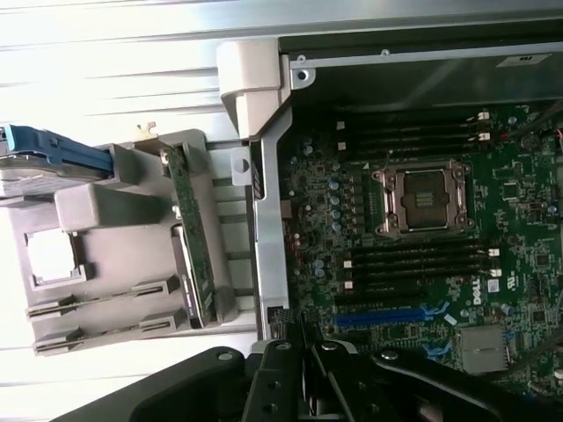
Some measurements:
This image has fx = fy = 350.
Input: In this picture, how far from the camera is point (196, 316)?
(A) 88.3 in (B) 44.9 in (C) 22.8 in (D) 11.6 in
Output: D
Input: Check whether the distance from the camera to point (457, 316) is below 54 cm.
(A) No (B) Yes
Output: B
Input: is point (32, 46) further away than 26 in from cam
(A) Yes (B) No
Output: B
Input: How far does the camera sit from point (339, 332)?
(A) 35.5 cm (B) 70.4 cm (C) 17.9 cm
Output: A
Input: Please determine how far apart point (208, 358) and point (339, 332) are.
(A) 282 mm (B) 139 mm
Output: A
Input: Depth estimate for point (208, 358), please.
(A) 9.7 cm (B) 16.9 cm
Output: A
